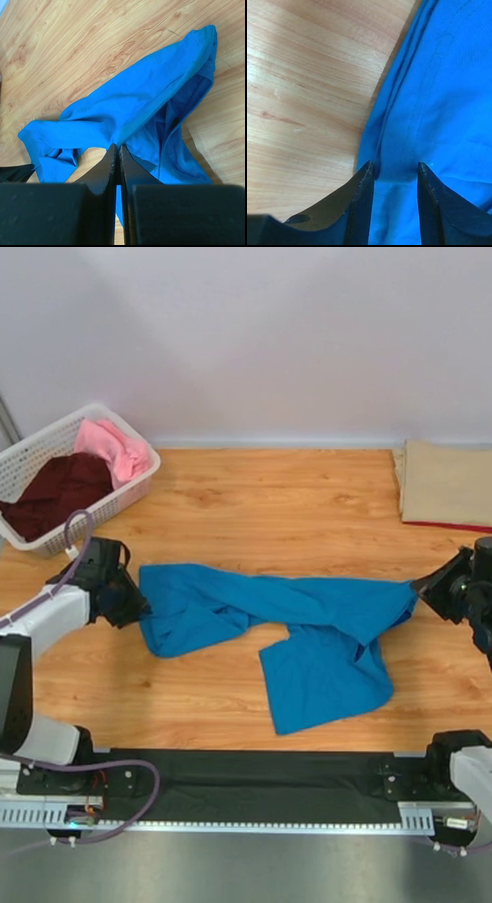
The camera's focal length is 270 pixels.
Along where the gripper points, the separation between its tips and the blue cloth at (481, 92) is 40mm.
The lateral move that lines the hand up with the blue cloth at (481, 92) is 51mm to the right.
